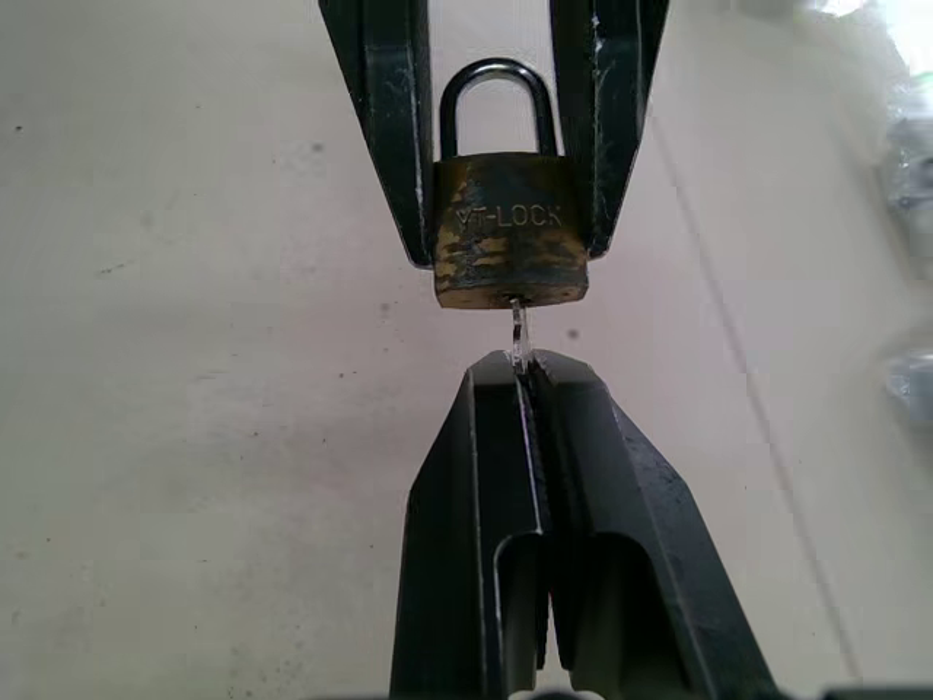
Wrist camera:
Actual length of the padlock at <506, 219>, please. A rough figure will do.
4 cm.
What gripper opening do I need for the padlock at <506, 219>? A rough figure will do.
2 cm.
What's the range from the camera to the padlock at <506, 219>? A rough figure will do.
9 cm.
